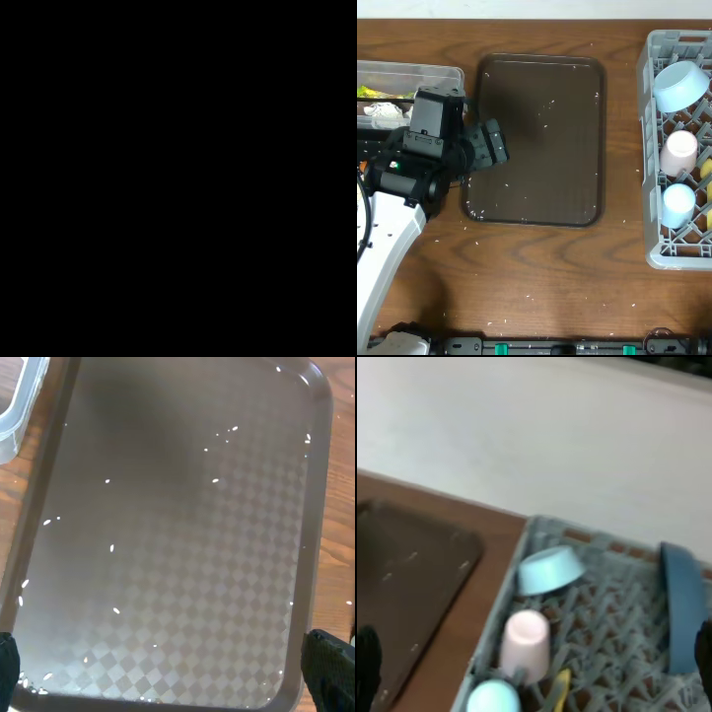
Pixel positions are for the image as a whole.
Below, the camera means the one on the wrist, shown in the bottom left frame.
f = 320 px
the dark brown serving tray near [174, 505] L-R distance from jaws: right by 1.8 cm
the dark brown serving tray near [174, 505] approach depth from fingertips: 22.3 cm
